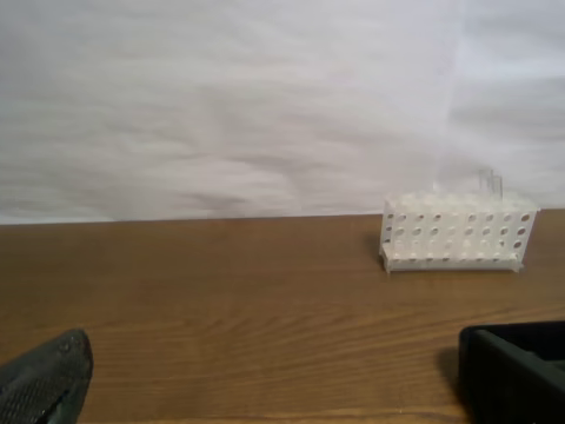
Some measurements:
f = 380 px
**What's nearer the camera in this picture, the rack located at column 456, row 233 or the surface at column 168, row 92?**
It's the rack located at column 456, row 233.

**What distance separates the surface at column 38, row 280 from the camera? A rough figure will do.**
Approximately 50cm.

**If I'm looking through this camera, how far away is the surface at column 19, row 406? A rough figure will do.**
Its depth is about 7cm.

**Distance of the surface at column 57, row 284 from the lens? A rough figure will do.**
Maybe 49cm.

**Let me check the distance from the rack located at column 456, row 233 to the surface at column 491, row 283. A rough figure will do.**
I'd say 8cm.

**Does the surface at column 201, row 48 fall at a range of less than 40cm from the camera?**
no

